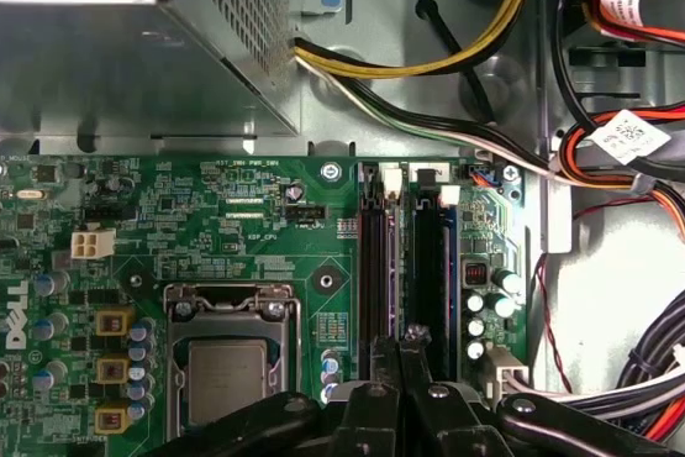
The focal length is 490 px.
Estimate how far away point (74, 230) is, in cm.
19.3
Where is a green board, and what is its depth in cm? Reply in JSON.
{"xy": [205, 221], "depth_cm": 19.5}
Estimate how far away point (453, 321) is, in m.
0.171
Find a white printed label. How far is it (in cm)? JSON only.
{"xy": [628, 136], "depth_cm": 12.6}
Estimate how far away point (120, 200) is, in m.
0.194
